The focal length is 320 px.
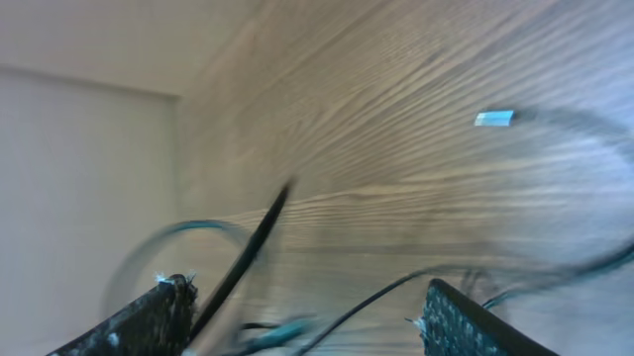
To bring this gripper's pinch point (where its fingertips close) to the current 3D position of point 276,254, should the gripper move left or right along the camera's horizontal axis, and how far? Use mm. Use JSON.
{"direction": "left", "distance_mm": 63}

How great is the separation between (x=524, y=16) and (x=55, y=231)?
97.0 centimetres

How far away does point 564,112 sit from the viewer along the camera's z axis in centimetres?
24.6

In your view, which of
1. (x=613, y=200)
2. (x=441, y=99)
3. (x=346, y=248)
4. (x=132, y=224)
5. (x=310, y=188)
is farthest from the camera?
(x=132, y=224)

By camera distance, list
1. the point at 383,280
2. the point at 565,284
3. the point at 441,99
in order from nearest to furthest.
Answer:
1. the point at 565,284
2. the point at 441,99
3. the point at 383,280

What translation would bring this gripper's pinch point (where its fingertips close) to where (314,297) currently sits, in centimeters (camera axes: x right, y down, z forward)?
(0.1, 14.3, 37.8)

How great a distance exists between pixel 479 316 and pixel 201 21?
0.698 meters

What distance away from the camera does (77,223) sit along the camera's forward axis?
787 mm

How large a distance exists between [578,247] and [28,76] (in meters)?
1.073

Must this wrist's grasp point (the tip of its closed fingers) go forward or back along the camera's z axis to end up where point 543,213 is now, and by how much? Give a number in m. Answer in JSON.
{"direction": "forward", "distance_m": 0.161}

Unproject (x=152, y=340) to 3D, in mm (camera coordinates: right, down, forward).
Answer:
(-35, 35, 68)

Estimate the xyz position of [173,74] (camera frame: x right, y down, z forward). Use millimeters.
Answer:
(-354, -257, 807)

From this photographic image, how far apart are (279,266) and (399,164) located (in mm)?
289

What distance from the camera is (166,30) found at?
0.643m

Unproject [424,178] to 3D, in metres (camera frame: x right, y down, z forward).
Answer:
(0.116, 0.002, 0.337)

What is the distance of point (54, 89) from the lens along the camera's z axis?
79.6cm

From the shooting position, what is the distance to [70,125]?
0.808 meters

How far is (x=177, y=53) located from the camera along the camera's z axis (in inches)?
28.51

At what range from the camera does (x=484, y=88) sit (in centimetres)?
29.1

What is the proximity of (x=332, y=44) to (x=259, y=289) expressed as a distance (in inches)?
17.28

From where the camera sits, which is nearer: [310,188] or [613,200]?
[613,200]

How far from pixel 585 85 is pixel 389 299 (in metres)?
0.273

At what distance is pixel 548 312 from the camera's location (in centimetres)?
25.3

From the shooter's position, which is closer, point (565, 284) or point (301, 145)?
point (565, 284)

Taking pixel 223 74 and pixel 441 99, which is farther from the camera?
pixel 223 74

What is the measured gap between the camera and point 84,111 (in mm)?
831

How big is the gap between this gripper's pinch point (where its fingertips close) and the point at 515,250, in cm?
24.8
